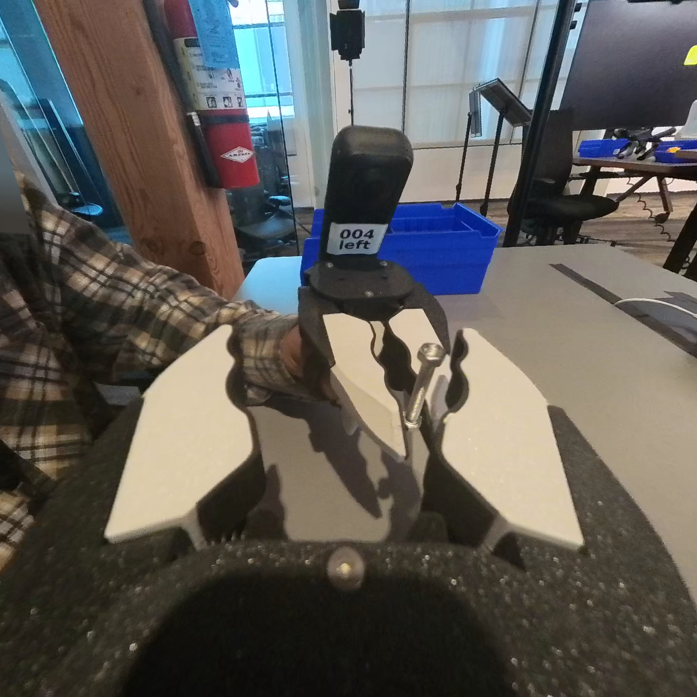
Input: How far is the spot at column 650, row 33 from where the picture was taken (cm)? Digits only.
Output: 291.0
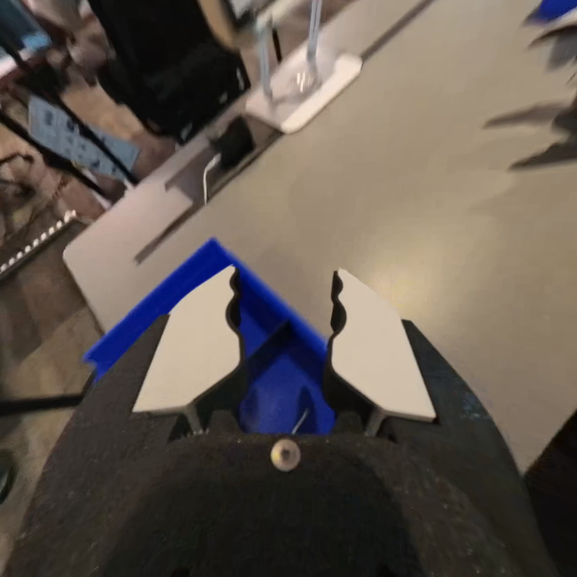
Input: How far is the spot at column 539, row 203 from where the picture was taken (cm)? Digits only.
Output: 33.7
